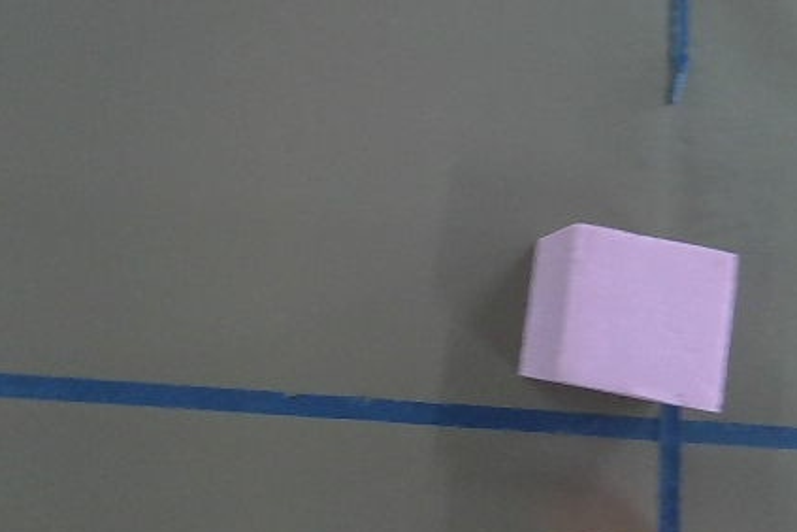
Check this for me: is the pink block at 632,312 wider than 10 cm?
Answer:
no
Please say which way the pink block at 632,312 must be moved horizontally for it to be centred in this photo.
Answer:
left
